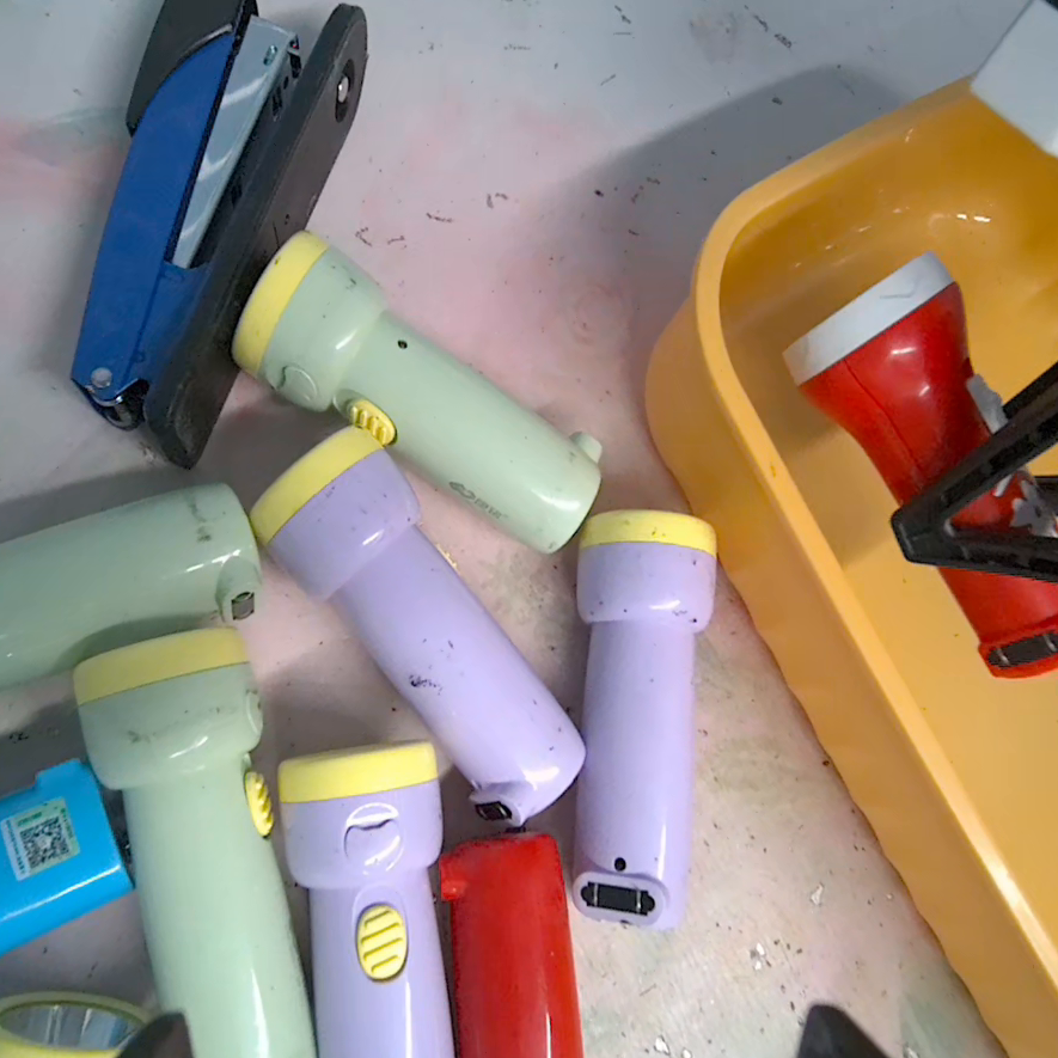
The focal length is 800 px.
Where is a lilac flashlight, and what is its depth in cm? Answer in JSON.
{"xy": [643, 551], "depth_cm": 25.4}
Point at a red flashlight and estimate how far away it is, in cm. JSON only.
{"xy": [882, 367], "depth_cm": 22.9}
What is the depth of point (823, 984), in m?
0.29
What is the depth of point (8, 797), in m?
0.21
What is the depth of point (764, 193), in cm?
25.4
